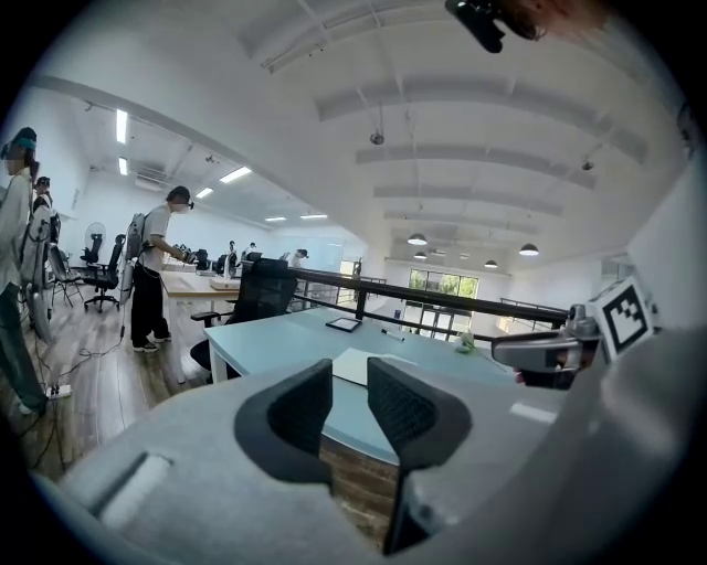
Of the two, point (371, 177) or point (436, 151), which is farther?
point (371, 177)

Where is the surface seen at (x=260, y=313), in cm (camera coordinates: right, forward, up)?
(-74.2, 121.9, -29.1)

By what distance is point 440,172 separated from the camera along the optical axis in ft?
10.257

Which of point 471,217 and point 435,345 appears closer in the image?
point 435,345

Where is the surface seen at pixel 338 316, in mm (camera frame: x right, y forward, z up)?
(-94, 1082, -255)

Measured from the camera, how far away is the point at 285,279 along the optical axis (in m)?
1.372

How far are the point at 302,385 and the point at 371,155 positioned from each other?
4012mm

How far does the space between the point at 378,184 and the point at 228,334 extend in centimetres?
462.1

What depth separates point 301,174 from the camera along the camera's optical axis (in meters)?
2.244

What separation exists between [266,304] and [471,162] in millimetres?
4232

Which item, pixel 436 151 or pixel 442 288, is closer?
pixel 436 151

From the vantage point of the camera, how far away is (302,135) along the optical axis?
77.00 inches

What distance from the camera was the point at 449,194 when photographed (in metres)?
3.646

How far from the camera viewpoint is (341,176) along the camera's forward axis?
3.155 metres

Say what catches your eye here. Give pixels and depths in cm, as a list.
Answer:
- notebook (348,364): 50.3 cm

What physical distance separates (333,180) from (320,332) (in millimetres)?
3095

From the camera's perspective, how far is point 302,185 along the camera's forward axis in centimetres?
233.8

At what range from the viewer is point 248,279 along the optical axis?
50.78 inches
